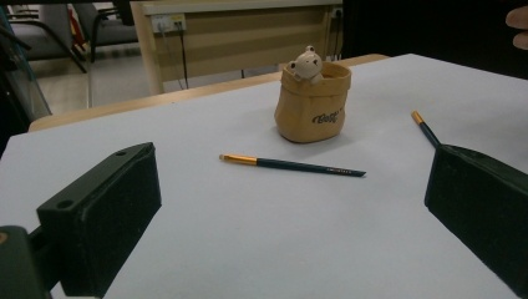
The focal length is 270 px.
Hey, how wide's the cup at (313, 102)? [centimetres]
7.3 centimetres.

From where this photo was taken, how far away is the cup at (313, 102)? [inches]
11.4 inches.

